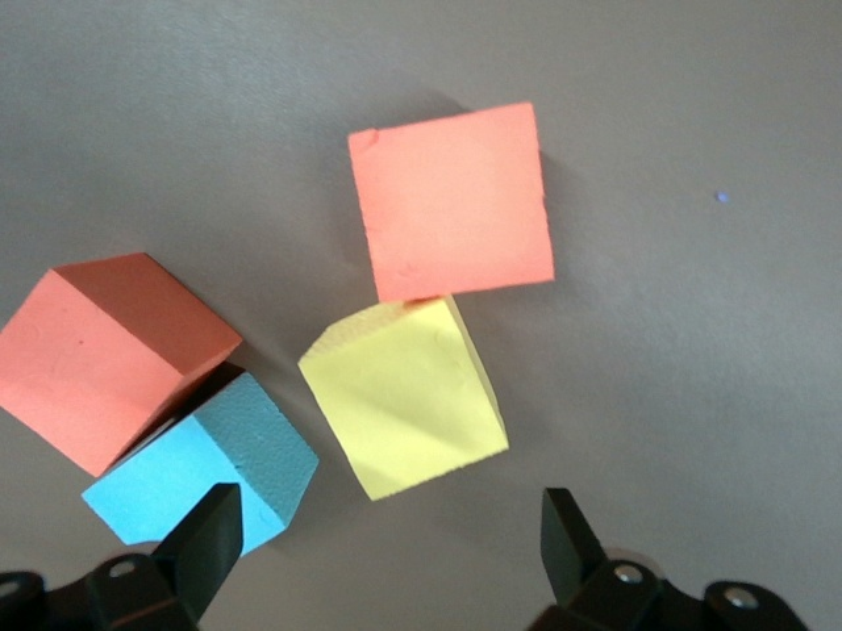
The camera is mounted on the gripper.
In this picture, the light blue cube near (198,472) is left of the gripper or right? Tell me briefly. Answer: Left.
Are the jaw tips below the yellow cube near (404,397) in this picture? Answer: Yes.
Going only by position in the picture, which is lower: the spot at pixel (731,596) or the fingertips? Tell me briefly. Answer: The spot at pixel (731,596) is lower in the picture.
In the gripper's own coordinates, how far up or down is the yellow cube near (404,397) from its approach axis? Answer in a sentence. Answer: Go 3.2 centimeters up.
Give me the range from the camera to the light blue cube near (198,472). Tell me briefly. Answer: About 19.9 centimeters from the camera.
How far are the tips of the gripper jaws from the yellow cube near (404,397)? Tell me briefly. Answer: Approximately 4.2 centimeters.
